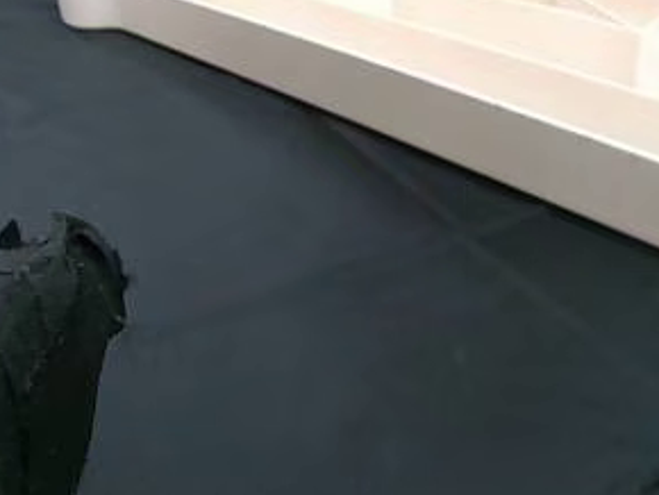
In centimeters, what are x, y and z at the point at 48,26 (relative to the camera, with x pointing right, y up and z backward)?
(-17.4, 13.7, -56.7)

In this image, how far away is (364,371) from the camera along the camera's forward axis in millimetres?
285

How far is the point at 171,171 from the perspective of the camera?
0.40 m

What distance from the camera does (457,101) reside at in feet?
1.27

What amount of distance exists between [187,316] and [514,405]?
11.1 cm

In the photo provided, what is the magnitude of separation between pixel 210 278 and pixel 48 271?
247 millimetres

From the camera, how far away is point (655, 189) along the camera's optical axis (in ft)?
1.10

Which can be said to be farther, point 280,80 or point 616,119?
point 280,80

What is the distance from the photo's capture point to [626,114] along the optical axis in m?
0.37

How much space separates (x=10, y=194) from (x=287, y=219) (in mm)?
120

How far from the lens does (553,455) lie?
0.827 feet

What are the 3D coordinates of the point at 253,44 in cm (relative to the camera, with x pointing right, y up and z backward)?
(-3.9, 10.4, -46.7)

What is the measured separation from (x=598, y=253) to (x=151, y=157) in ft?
0.64

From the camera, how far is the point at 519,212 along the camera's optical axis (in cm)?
36.4

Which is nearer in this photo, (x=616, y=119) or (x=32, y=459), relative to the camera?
(x=32, y=459)

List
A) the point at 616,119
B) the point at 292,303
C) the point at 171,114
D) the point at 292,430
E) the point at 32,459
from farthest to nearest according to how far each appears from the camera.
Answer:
the point at 171,114, the point at 616,119, the point at 292,303, the point at 292,430, the point at 32,459

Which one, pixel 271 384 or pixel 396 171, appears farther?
pixel 396 171

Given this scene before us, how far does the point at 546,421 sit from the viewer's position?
0.26 metres

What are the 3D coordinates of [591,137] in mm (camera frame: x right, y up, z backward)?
(100, 42, -347)

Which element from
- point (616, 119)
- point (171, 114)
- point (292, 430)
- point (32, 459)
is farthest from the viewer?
point (171, 114)

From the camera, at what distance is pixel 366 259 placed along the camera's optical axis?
1.110 feet

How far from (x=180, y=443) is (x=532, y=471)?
0.311ft

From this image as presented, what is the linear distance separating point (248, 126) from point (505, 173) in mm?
126
